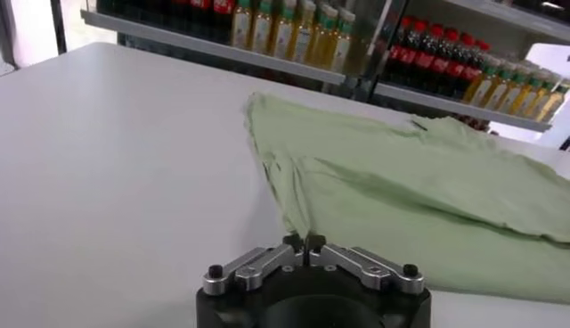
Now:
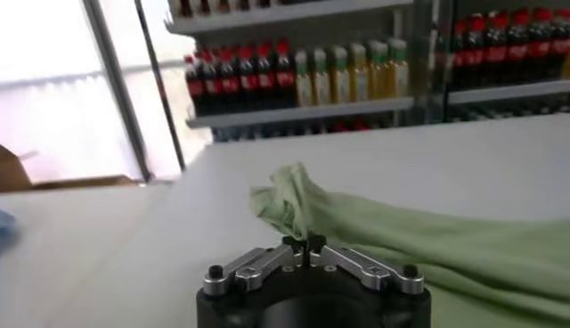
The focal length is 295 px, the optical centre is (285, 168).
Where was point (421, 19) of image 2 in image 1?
[375, 1]
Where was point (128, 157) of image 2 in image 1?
out of view
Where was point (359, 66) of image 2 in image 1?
[304, 23]
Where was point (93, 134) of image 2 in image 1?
out of view
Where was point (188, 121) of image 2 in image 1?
[84, 12]
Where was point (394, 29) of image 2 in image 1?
[347, 2]
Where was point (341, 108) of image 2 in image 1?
[274, 61]
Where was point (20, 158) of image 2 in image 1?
out of view
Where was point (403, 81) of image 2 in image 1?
[341, 55]
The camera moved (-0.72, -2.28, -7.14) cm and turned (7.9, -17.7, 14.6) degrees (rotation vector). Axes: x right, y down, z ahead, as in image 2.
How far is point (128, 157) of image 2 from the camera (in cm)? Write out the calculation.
Same point in image 1: out of view, so can't triangulate
Estimated depth ~ 201.2 cm
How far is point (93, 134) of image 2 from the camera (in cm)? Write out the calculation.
Same point in image 1: out of view, so can't triangulate
Estimated depth ~ 196.1 cm
